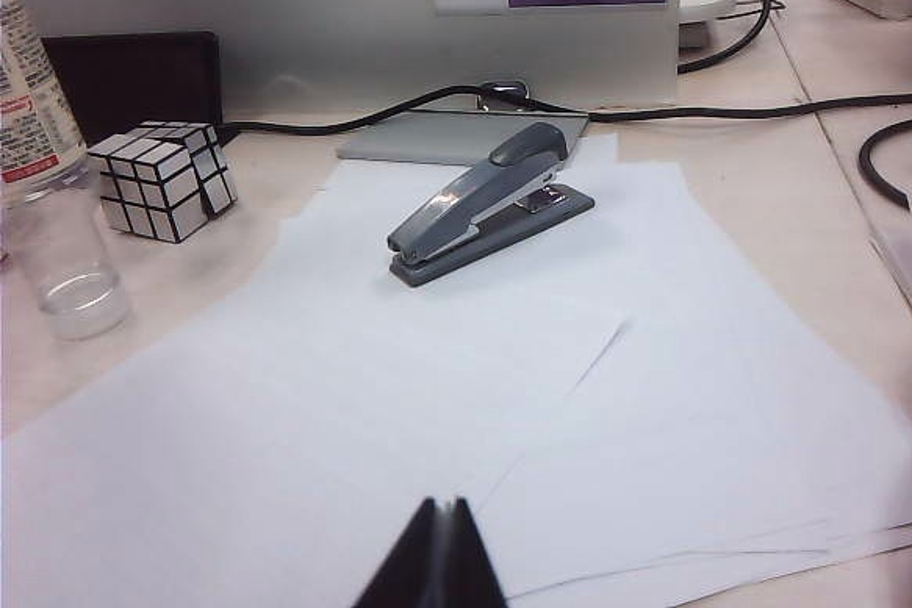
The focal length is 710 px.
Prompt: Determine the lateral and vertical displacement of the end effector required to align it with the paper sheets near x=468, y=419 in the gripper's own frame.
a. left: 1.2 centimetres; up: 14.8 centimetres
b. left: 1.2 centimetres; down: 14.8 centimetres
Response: b

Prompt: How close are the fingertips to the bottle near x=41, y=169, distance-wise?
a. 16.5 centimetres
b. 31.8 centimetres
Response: b

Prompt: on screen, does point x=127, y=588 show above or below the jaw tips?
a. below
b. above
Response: a

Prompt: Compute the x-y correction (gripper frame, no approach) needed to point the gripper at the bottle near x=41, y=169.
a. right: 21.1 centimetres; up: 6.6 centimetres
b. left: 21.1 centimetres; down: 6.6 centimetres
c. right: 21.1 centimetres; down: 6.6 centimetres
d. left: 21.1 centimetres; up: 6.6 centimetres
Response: b

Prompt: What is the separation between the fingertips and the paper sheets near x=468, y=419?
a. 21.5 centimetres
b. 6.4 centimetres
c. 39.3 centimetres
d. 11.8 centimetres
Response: a

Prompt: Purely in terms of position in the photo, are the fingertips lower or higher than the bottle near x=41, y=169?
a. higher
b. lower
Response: b

